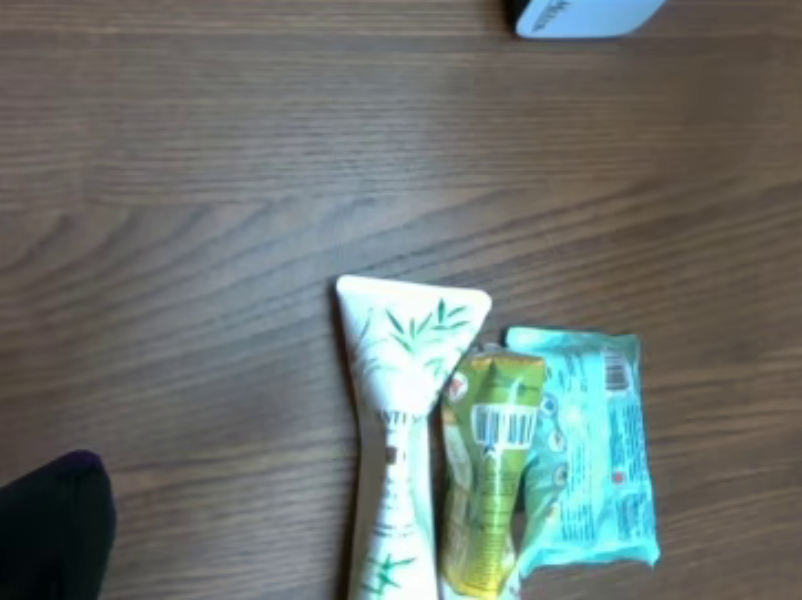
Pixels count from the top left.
As viewed from the wrist camera, by how much is the green packet at [590, 499] above or below the gripper's line? Answer in a sentence.
According to the wrist camera, the green packet at [590, 499] sits relative to the claw's center line at 21.2 centimetres down.
The white Pantene tube at [413, 324] — how far ahead of the fingertips along the approach axis? Answer in a sentence.
Counting only the direction the gripper points, the white Pantene tube at [413, 324] is ahead of the jaw tips by 23.8 centimetres.
The barcode at [506, 423] sideways from the fingers: how far? Answer in a sentence.
The TCP must translate sideways to align with the barcode at [506, 423], by 1.4 centimetres right.
In this picture, the white Pantene tube at [413, 324] is left of the gripper or right? Answer in a sentence.
The white Pantene tube at [413, 324] is positioned to the gripper's left.
The green packet at [590, 499], left or right of the fingertips, and how much? Answer in a sentence.
The TCP must translate sideways to align with the green packet at [590, 499], by 5.9 centimetres right.
